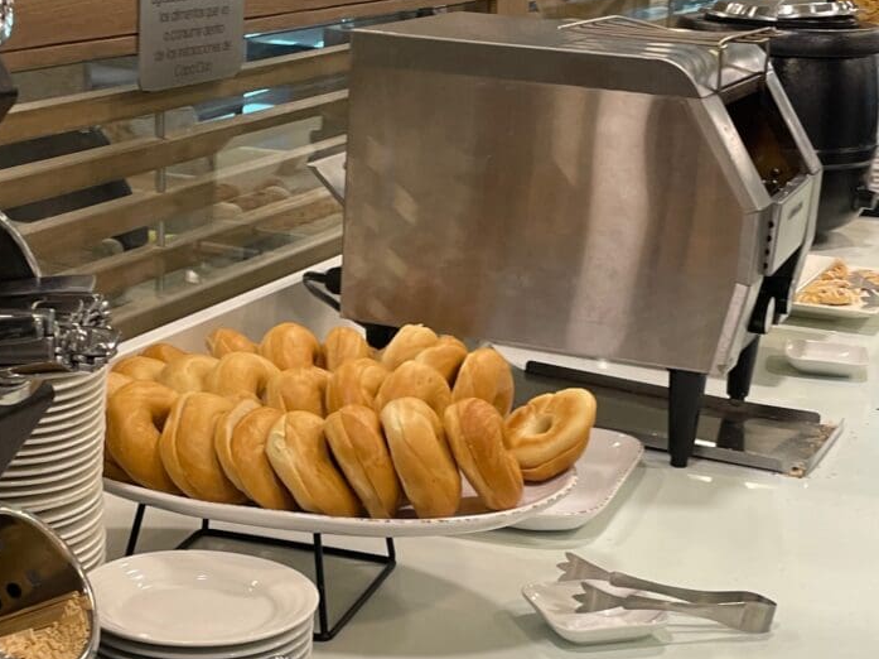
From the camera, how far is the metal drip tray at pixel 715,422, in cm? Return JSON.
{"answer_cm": 289.5}
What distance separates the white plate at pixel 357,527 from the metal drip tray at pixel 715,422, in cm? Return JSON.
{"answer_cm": 84.8}
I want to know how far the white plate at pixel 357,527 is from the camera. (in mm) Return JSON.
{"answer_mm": 2158}
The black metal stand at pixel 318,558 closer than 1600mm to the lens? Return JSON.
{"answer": false}
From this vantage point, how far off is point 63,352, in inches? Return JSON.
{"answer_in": 70.5}
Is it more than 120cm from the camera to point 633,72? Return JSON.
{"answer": true}
